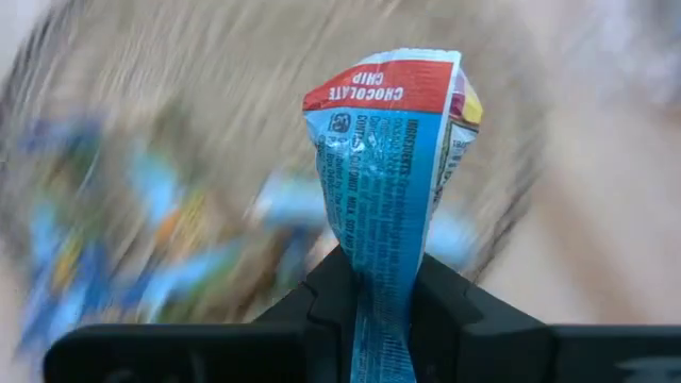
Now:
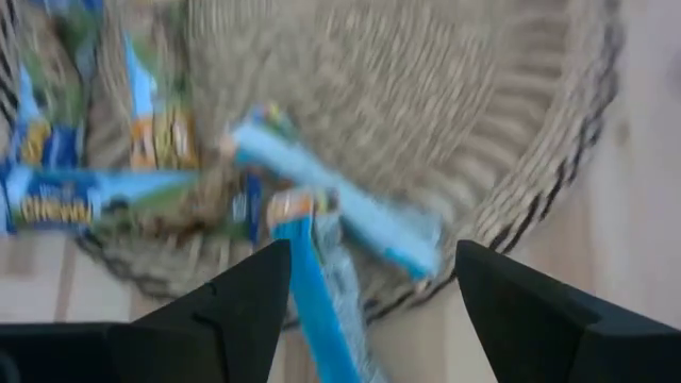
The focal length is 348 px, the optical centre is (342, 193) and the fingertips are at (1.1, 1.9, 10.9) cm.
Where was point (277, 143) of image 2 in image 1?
[300, 194]
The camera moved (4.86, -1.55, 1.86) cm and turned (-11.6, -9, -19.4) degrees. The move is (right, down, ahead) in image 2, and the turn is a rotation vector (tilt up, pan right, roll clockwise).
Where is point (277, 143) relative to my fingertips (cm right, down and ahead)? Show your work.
Match in image 1: (300, 194)
Lens distortion: small
With the camera's turn undone = (300, 194) rotated by (11.6, 9, 19.4) degrees = (368, 119)
Shift in x = 368 - 277 = 91 px
Pixels from centre = 368 - 342 = 26 px
Depth = (focal length * move right - pixels from centre * move ahead) / shift = (348 * 4.86 - 26 * 1.86) / 91 = (1691.28 - 48.36) / 91 = 1642.92 / 91 = 18.1 cm
Right of the camera = (x - centre x) * depth / focal length = (277 - 342) * 18.1 / 348 = -3.4 cm
Down from the camera = (y - centre y) * depth / focal length = (143 - 193) * 18.1 / 348 = -2.6 cm
From the fingertips = (right, down, depth) - fingertips = (-3.4, -2.6, 18.1) - (1.1, 1.9, 10.9) = (-4.5, -4.5, 7.2) cm
If I closed now, would that point be between the fingertips? no
